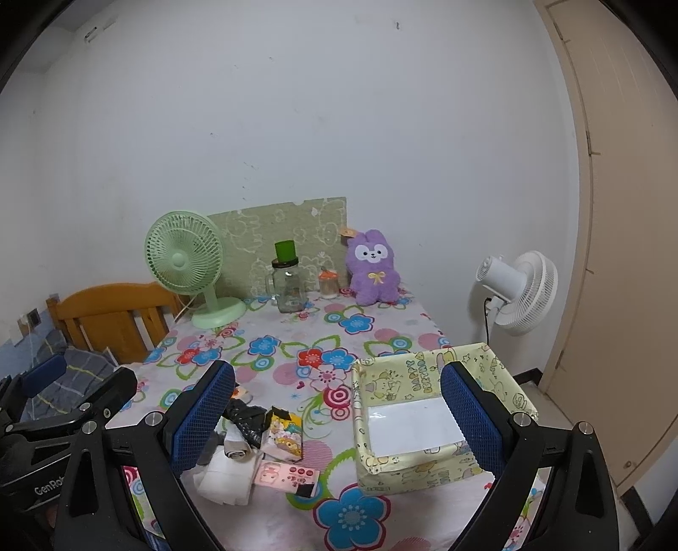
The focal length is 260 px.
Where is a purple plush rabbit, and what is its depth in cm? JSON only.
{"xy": [375, 280], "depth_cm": 68.9}
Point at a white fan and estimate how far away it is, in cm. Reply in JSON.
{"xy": [523, 288], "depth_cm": 66.2}
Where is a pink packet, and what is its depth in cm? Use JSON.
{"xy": [290, 479], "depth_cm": 25.4}
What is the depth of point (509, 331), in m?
0.693
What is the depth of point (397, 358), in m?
0.331
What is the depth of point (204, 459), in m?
0.268
